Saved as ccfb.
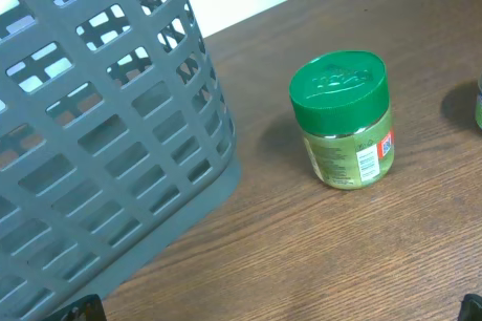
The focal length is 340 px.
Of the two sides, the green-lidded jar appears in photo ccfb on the right.
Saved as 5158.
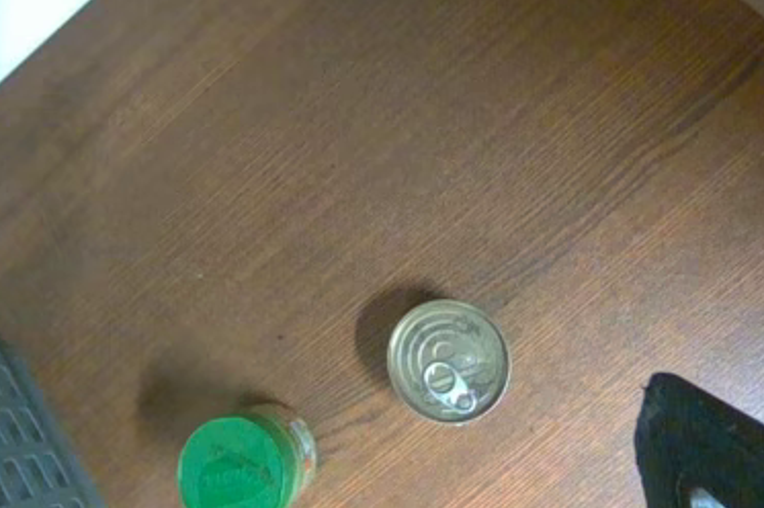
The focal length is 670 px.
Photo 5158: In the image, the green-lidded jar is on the left.
